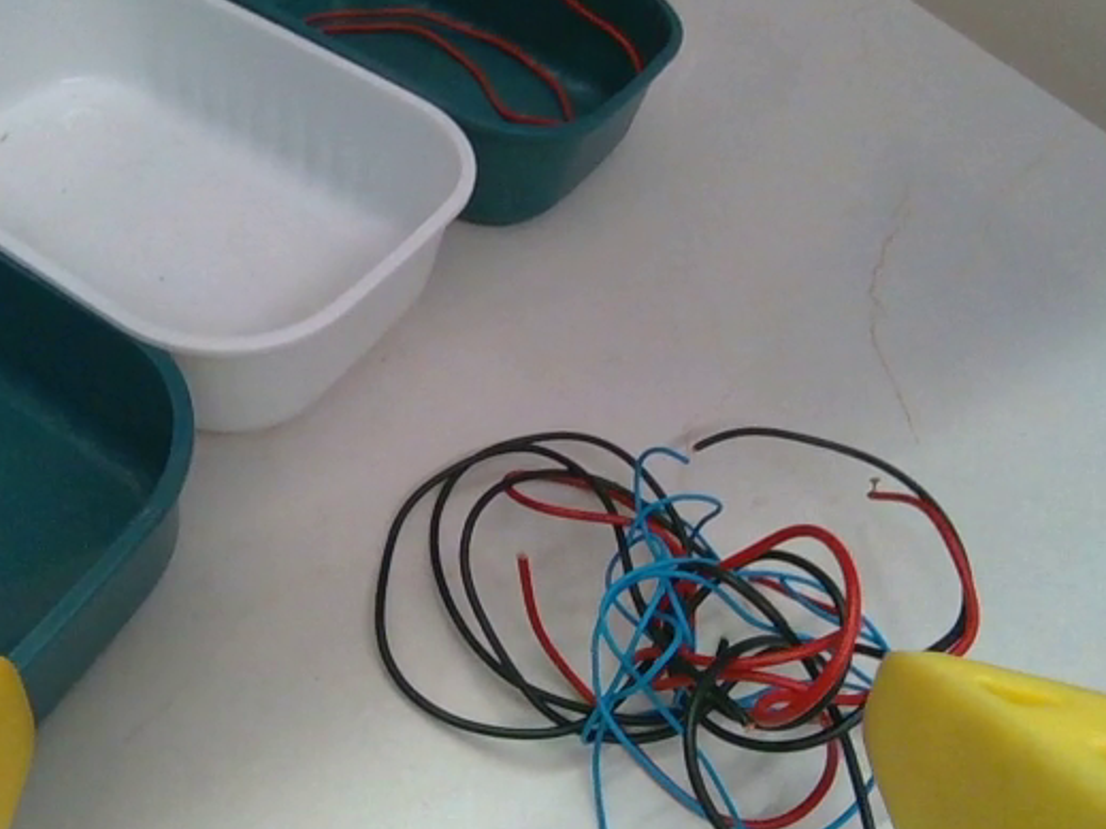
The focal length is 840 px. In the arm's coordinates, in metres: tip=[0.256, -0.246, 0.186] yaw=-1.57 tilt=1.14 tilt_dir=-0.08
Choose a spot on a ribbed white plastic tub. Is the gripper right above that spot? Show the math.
Ribbed white plastic tub: at (214, 180)
Where the gripper would land: below the picture
Offset right in the picture ≈ -0.080 m
Offset up in the picture ≈ 0.286 m
Picture right, in the arm's axes = (cos(yaw), sin(yaw)) = (cos(-1.57), sin(-1.57)) = (0.001, -1.000)
Picture up, in the arm's axes = (-sin(yaw), cos(yaw)) = (1.000, 0.001)
Move = offset right × picture right + offset up × picture up = -0.080 × (0.001, -1.000) + 0.286 × (1.000, 0.001) = (0.286, 0.080) m
Target = tip + move = (0.256, -0.246) + (0.286, 0.080) = (0.542, -0.166) m
Length of the move = √(0.286² + 0.080²) = 0.297 m
Lined up (within 0.02 m)? 0.297 ≥ 0.02, so no
